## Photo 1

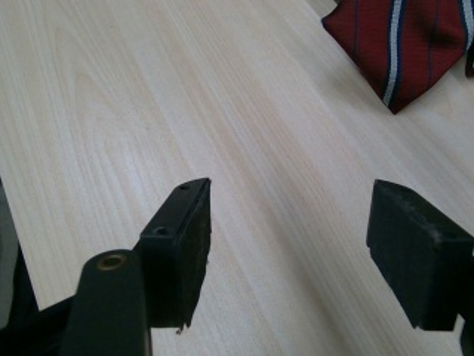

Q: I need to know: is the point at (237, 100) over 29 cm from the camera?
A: nope
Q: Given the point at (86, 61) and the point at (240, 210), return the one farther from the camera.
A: the point at (86, 61)
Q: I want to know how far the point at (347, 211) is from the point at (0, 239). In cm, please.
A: 26.9 cm
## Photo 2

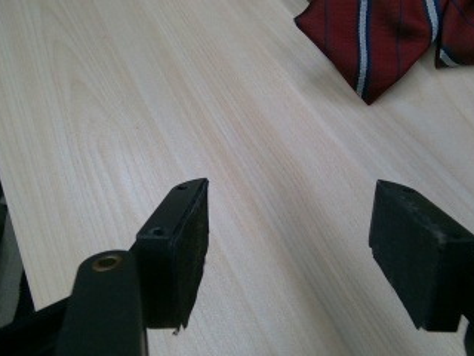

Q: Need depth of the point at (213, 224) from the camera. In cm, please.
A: 17.4 cm
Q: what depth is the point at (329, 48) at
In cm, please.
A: 16.4 cm
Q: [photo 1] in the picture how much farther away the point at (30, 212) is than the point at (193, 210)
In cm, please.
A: 10.9 cm
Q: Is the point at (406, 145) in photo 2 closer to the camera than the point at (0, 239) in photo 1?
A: yep
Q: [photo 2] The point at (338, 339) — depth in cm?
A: 14.3 cm
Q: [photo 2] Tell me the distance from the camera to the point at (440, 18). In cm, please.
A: 15.7 cm
